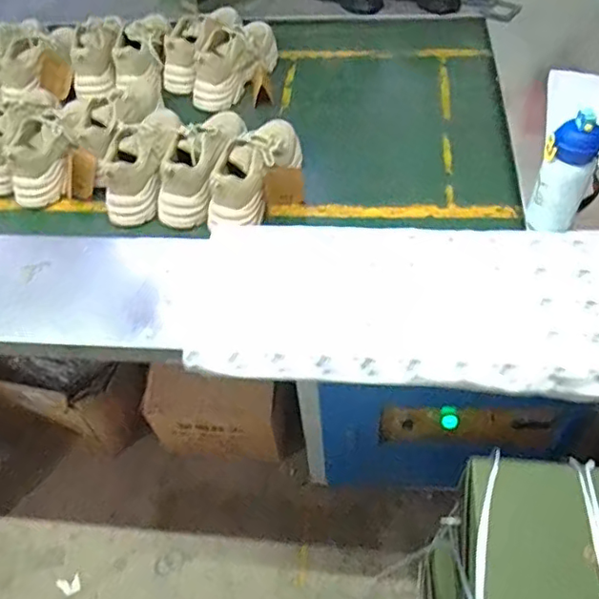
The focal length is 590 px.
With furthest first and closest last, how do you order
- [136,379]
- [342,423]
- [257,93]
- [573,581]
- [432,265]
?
[136,379] > [257,93] > [342,423] > [432,265] > [573,581]

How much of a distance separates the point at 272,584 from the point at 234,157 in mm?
985

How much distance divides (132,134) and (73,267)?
31.7 cm

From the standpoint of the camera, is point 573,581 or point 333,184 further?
point 333,184

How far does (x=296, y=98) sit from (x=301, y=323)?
708mm

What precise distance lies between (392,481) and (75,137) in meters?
1.06

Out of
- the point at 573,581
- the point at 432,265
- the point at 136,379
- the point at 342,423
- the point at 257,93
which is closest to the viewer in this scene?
the point at 573,581

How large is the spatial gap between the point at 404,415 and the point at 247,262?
430 mm

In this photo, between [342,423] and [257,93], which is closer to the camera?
[342,423]

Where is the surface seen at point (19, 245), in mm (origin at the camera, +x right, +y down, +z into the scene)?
(-539, -104, 1128)

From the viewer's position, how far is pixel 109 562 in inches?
57.07

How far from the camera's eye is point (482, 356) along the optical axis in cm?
89.8

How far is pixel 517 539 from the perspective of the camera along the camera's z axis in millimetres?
863

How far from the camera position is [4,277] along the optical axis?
108.6 cm

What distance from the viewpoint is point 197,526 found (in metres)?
1.52

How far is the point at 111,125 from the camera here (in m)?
1.21

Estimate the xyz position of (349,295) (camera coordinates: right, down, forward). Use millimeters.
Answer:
(83, -7, 975)

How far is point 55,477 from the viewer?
5.293 feet

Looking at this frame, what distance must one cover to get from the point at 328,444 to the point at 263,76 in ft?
2.86

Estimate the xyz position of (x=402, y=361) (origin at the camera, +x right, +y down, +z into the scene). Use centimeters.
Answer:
(15.7, 9.4, 89.5)

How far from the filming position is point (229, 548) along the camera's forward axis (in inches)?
57.04

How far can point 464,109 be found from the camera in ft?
4.36

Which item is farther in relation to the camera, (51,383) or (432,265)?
(51,383)
